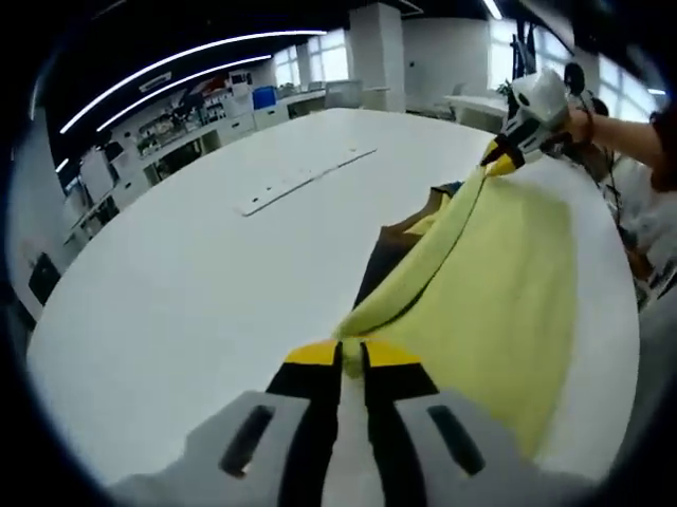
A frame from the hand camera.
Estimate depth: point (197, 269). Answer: about 228 mm
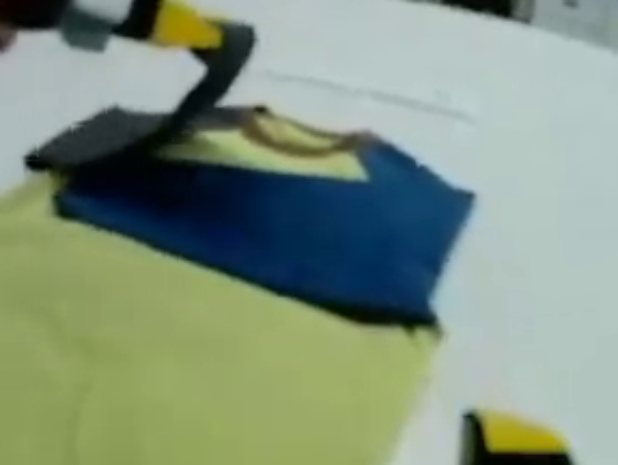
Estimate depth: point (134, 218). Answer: about 315 mm
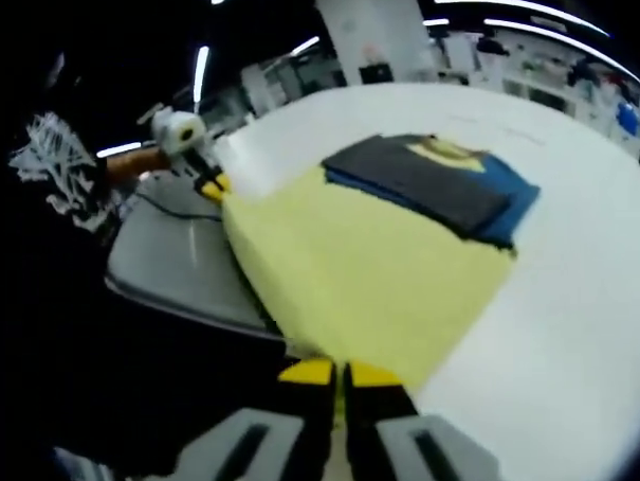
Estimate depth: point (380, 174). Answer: about 308 mm
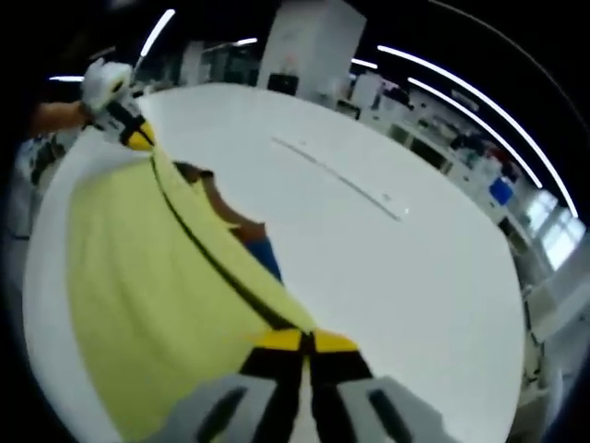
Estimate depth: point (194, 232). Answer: about 154 mm
